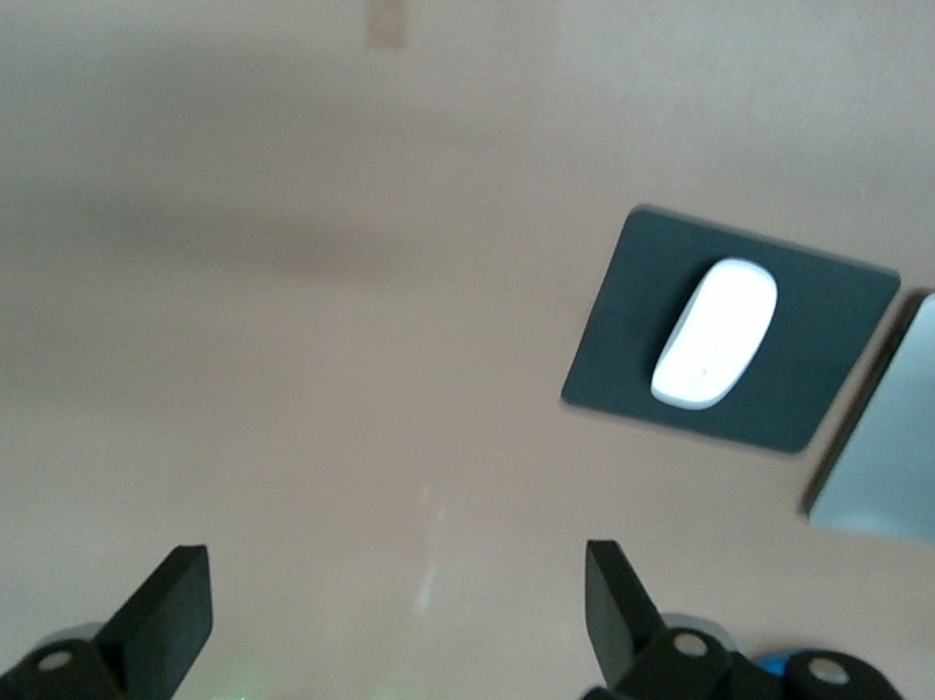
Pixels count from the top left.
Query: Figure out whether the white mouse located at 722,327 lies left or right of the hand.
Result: Right.
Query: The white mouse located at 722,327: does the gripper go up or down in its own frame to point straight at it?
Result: Up.
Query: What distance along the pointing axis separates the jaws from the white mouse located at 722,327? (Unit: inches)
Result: 10.8 inches.
